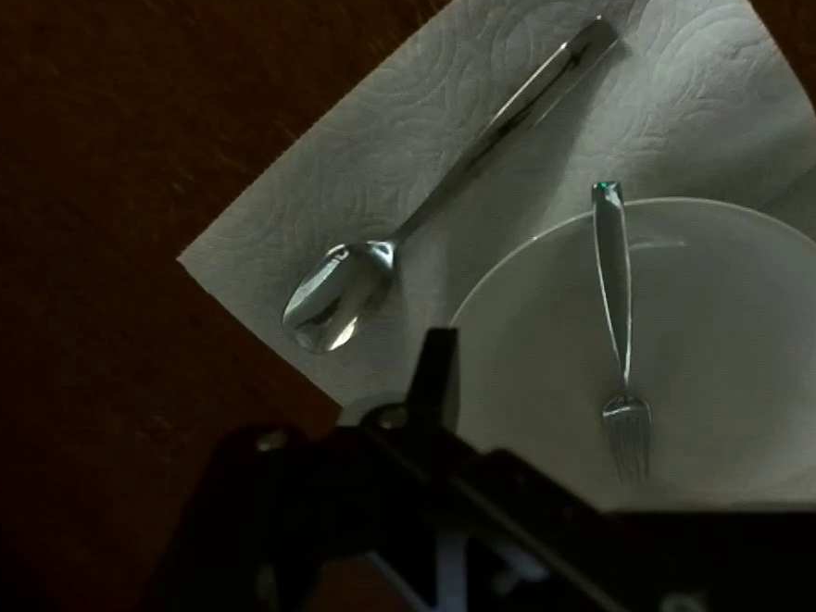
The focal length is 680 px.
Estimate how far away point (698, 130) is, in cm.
28.5
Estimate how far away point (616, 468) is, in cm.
37.0
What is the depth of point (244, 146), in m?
0.312
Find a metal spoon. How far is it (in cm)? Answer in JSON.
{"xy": [339, 295], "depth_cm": 31.7}
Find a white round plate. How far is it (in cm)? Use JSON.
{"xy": [746, 295], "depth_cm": 32.1}
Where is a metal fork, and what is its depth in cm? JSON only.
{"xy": [627, 411], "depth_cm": 35.1}
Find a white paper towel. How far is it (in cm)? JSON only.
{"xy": [684, 122], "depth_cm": 28.4}
